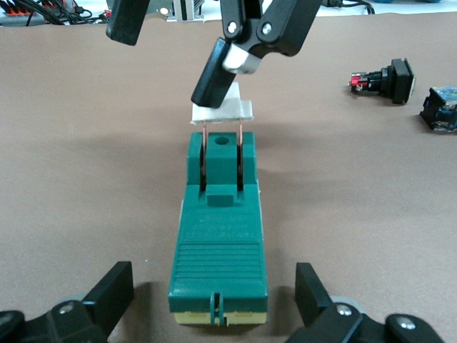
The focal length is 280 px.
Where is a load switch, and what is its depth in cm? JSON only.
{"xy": [218, 236], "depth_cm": 13.7}
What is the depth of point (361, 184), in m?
0.211
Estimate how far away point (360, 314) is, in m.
0.102
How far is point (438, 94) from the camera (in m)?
0.261
